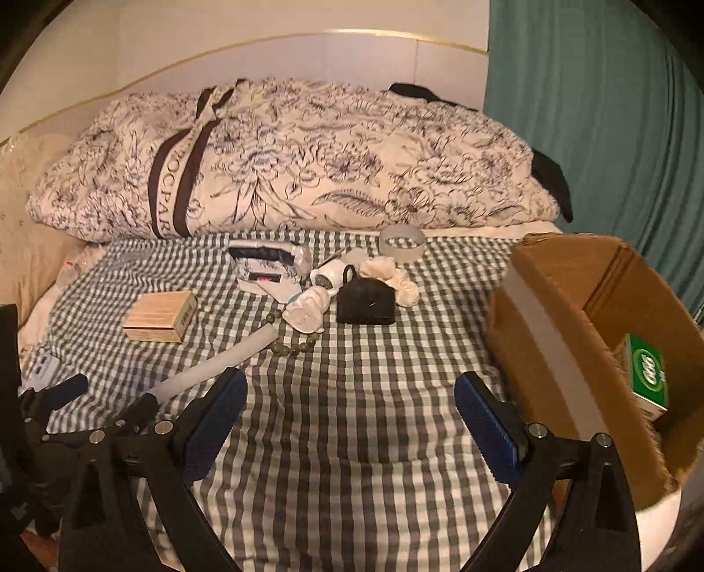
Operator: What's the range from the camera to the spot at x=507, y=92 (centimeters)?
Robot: 86.2cm
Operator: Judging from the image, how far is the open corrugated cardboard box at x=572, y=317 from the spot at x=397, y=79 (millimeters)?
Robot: 1179mm
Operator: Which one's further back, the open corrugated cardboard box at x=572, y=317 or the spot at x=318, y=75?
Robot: The spot at x=318, y=75
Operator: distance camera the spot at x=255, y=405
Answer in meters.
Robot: 0.249m
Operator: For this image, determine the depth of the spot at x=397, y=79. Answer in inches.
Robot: 34.4in
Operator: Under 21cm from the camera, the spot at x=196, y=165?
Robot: No
